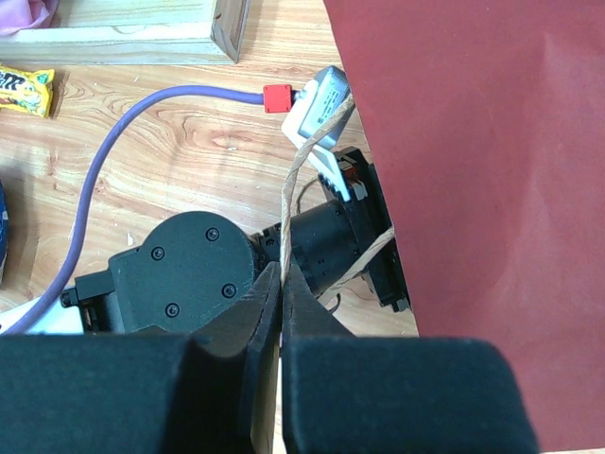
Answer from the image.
Estimate depth: pixel 351,367. Roughly is fine. Reply in plain English.
Answer: The distance between the lens and pixel 351,367 is 3 centimetres.
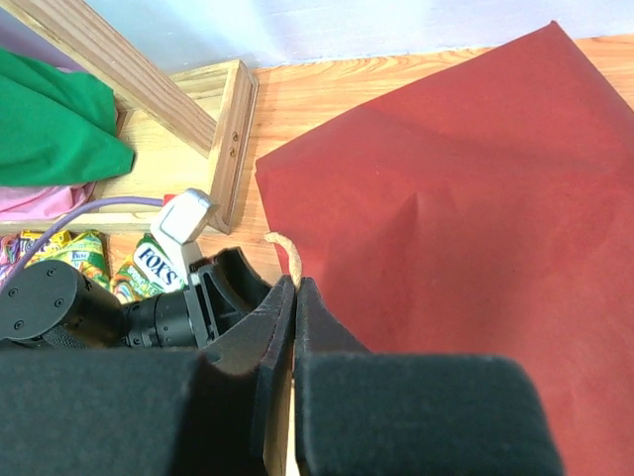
Estimate depth: pixel 325,28. Roughly is fine. Reply in plain English.
Answer: The distance between the lens and pixel 325,28 is 48 centimetres.
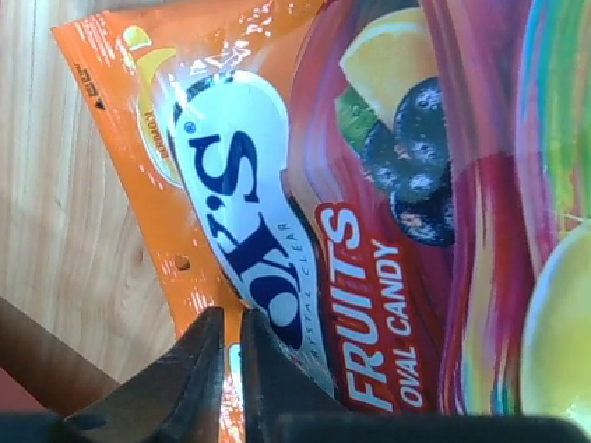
Estimate depth: pixel 241,10. Roughly is fine. Reply in plain English.
Answer: The distance between the lens and pixel 241,10 is 11 centimetres.
